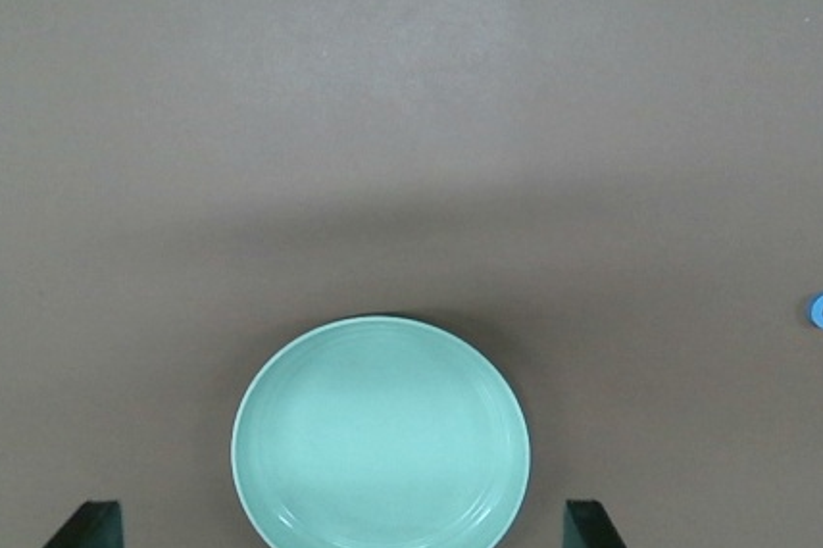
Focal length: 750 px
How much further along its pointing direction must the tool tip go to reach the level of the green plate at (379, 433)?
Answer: 337 mm from the fingertips.
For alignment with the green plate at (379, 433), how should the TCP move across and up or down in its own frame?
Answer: Go 1 mm right and 103 mm down.
